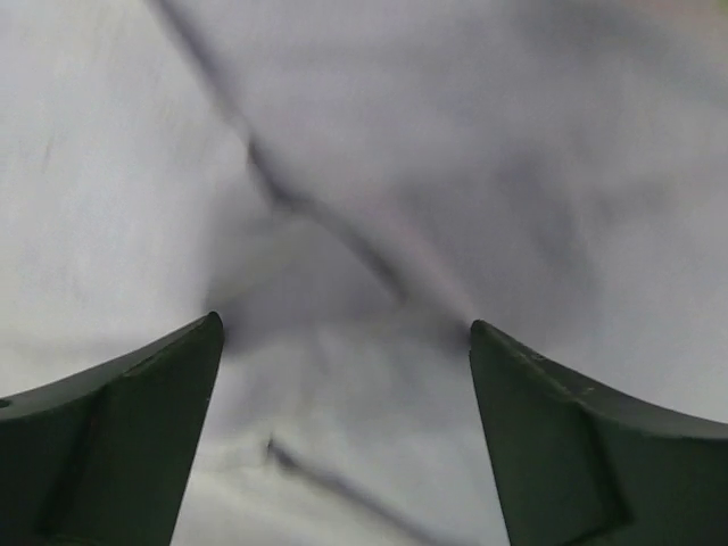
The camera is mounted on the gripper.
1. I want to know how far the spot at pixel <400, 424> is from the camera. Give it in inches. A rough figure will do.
7 inches.
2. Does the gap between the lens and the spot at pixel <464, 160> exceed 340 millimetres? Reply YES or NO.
NO.
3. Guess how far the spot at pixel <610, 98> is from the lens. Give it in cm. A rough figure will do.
13 centimetres.
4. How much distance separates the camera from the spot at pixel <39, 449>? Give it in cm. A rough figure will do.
7 centimetres.
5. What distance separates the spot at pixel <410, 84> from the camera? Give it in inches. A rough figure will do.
5 inches.
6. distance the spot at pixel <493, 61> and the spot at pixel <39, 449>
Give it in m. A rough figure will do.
0.14 metres.
